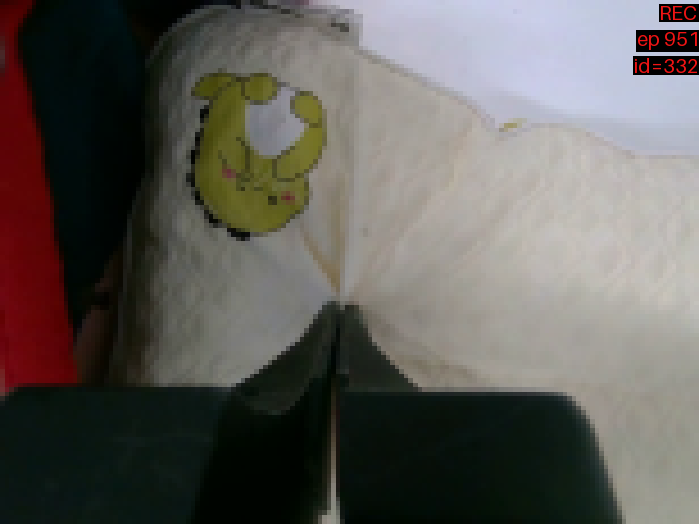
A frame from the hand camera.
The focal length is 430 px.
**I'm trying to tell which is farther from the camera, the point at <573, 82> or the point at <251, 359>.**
The point at <573, 82>

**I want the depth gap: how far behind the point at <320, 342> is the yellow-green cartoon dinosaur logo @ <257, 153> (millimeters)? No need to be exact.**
43 mm

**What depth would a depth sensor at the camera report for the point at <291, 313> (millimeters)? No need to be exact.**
146 mm

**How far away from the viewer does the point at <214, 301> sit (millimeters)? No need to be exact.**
148 mm

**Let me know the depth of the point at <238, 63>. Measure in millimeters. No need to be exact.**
153 mm

